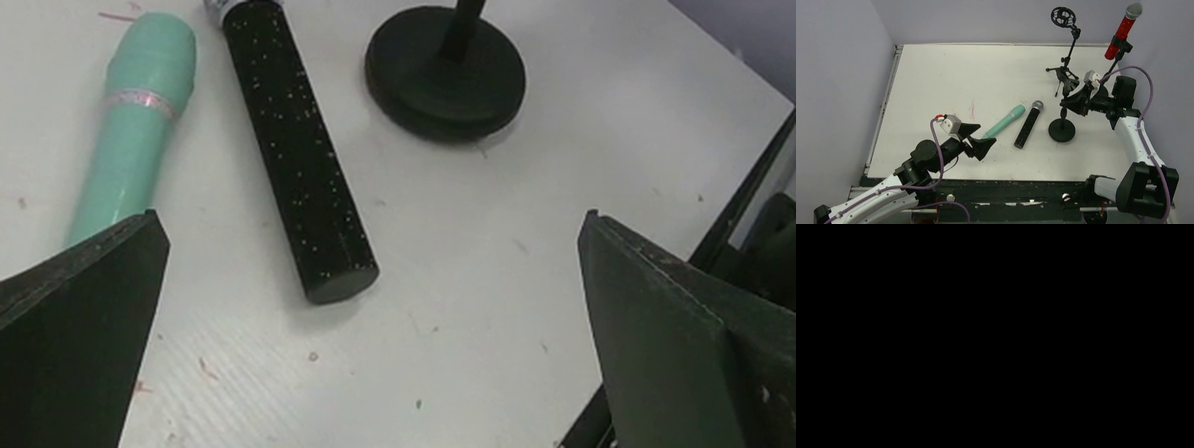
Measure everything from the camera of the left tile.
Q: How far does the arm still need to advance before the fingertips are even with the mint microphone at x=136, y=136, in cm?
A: 15.1 centimeters
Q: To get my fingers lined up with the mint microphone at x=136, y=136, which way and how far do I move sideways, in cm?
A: left: 12.3 centimeters
